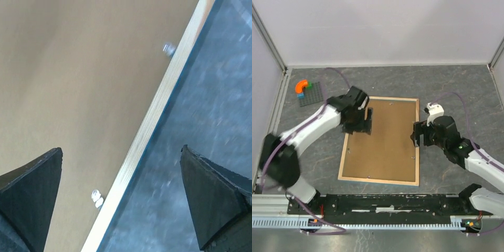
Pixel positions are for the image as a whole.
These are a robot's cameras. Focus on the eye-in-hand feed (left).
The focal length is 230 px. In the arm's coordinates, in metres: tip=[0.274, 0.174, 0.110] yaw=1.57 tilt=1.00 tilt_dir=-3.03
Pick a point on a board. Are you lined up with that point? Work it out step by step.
Board: at (33, 78)
Going straight down, the gripper lands at: (137, 151)
Gap right in the picture ≈ -0.127 m
Gap up in the picture ≈ 0.088 m
Picture right, in the arm's axes = (cos(yaw), sin(yaw)) = (cos(1.57), sin(1.57)) = (0.001, 1.000)
Picture up, in the arm's axes = (-sin(yaw), cos(yaw)) = (-1.000, 0.001)
Move = gap right × picture right + gap up × picture up = -0.127 × (0.001, 1.000) + 0.088 × (-1.000, 0.001) = (-0.088, -0.127) m
Target = tip + move = (0.274, 0.174) + (-0.088, -0.127) = (0.186, 0.047) m
Length of the move = √((-0.088)² + (-0.127)²) = 0.155 m
Lined up (within 0.02 m)? 0.155 ≥ 0.02, so no
